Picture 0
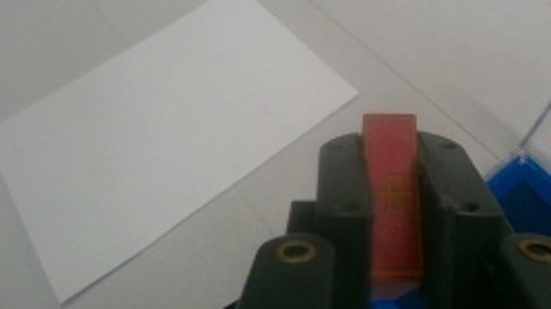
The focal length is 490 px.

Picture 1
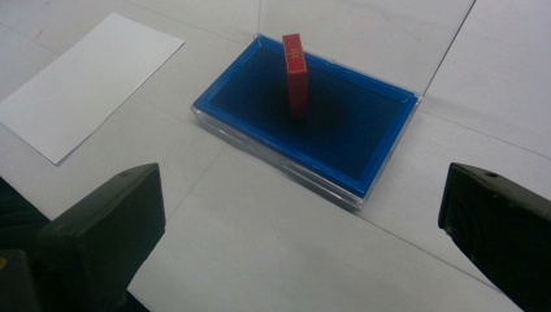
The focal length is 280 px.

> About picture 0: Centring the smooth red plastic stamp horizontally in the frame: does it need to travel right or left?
left
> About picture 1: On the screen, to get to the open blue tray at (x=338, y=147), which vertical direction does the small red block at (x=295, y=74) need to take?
down
